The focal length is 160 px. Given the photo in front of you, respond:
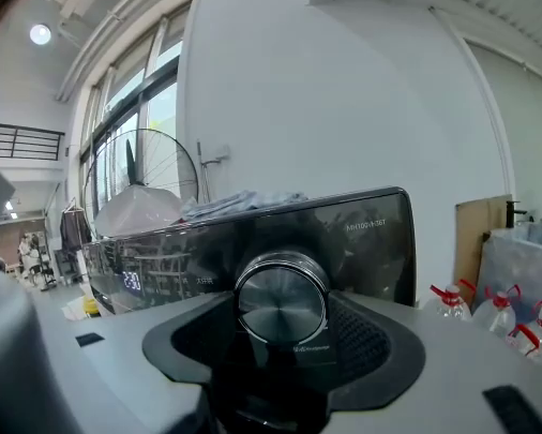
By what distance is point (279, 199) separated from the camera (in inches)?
9.78

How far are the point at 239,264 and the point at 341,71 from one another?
1.140 m

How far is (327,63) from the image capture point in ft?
2.324

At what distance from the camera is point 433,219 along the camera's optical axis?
0.668 metres

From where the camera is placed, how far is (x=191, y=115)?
969mm

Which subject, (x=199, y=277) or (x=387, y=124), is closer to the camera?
(x=199, y=277)

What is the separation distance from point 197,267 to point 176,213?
204mm

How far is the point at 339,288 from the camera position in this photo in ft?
0.349

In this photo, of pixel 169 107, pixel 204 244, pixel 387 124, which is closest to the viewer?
pixel 204 244

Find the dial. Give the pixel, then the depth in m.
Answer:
(281, 299), 0.092 m

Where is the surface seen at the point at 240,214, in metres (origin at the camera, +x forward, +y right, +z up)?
(0.121, -0.023, 0.002)

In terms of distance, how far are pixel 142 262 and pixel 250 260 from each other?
4.83 inches

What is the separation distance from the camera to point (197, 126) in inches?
37.96

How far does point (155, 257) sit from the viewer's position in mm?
139

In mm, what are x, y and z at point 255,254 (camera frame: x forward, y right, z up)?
(117, -11, -27)

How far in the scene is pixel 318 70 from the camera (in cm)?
72.8

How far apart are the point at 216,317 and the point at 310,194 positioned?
81.4 cm

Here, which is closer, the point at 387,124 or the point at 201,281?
the point at 201,281
